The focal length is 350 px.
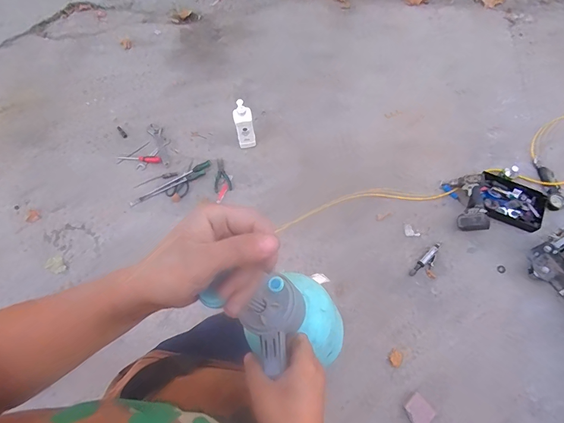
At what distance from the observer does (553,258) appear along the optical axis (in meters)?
1.414

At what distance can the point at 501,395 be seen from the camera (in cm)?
133.3

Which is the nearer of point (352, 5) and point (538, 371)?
point (538, 371)

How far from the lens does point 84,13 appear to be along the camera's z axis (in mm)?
2139

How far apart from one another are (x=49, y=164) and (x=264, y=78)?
117.4 centimetres

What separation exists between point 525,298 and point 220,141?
1545mm

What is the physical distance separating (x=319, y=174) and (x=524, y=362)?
45.19 inches

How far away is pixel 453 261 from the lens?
1.532 metres

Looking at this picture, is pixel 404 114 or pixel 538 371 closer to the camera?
pixel 538 371

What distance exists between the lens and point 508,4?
1.973 m

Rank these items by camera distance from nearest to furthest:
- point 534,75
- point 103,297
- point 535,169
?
point 103,297 → point 535,169 → point 534,75

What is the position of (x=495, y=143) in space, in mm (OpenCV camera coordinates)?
(1019, -325, 1676)

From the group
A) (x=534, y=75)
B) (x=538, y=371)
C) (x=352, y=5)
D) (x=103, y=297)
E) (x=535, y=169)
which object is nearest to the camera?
(x=103, y=297)

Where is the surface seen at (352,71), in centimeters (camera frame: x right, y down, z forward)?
(37.0, -73.9, 185.2)

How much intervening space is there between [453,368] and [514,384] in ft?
0.785

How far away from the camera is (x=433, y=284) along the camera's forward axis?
59.07 inches

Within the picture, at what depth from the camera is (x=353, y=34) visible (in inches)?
76.88

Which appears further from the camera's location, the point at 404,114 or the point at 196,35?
the point at 196,35

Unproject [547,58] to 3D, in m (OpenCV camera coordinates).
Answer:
(1.409, -0.812, 1.862)

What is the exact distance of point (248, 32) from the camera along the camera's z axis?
6.524 feet

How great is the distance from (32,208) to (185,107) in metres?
0.881

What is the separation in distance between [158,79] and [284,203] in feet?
3.414

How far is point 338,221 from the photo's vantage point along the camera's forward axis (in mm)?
1613
